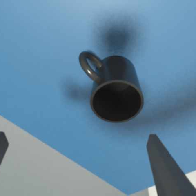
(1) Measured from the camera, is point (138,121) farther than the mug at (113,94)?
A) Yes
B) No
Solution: A
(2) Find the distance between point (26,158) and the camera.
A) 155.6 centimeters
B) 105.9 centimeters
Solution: A
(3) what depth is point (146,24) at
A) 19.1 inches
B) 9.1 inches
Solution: B
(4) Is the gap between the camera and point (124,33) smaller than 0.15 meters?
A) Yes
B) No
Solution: B
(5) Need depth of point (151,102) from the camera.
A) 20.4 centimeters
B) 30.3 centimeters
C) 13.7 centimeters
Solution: B
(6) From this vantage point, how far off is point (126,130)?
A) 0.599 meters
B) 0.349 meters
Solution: B
